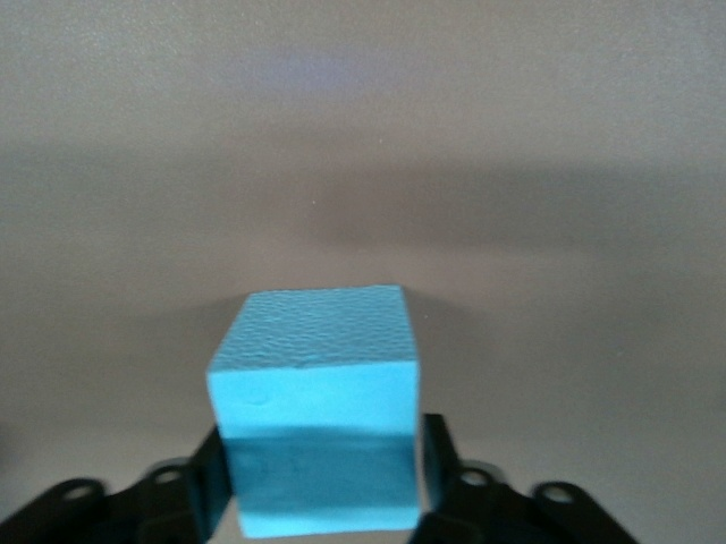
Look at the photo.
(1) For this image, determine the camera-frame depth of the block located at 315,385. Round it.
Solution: It's roughly 0.12 metres from the lens.
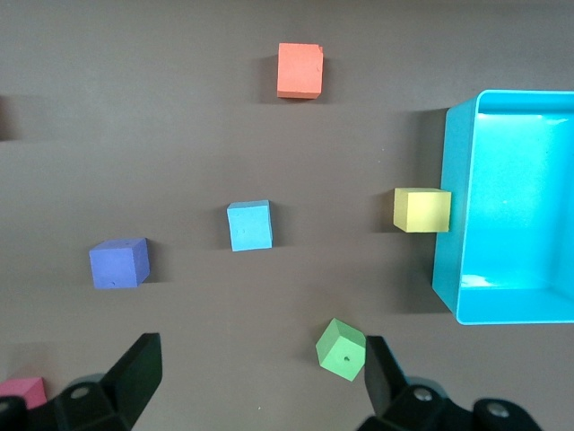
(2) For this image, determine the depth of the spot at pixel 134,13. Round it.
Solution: It's roughly 0.49 metres from the lens.
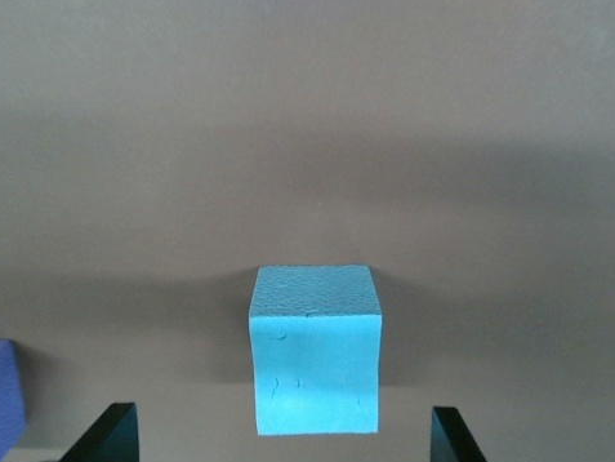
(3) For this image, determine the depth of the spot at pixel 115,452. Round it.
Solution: It's roughly 0.13 metres from the lens.
